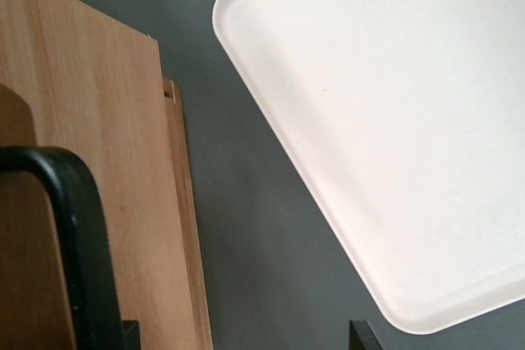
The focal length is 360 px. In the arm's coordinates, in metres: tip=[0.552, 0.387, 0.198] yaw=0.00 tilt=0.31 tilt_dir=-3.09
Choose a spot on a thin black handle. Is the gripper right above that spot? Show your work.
Thin black handle: at (82, 250)
Where the gripper would land: (319, 226)
Offset right in the picture ≈ -0.023 m
Offset up in the picture ≈ 0.048 m (measured in the arm's xy plane; from this camera angle, the point appears below the landing spot)
Picture right, in the arm's axes = (cos(yaw), sin(yaw)) = (cos(0.00), sin(0.00)) = (1.000, 0.000)
Picture up, in the arm's axes = (-sin(yaw), cos(yaw)) = (0.000, 1.000)
Move = offset right * picture right + offset up * picture up = -0.023 * (1.000, 0.000) + 0.048 * (0.000, 1.000) = (-0.023, 0.048) m
Target = tip + move = (0.552, 0.387) + (-0.023, 0.048) = (0.529, 0.435) m
Length of the move = sqrt((-0.023)^2 + 0.048^2) = 0.053 m
Lined up (within 0.02 m)? 0.053 >= 0.02, so no
